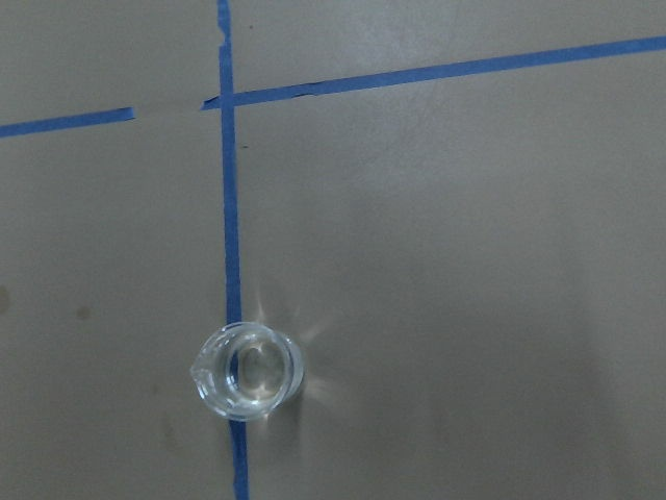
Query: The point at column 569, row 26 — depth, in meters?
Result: 0.333 m
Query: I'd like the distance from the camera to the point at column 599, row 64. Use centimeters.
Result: 32.5 cm
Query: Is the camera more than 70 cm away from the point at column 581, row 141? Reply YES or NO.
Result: NO
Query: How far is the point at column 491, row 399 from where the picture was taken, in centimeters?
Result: 29.0 cm
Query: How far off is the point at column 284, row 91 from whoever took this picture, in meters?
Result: 0.346 m
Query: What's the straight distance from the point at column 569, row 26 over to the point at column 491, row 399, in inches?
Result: 10.2 in
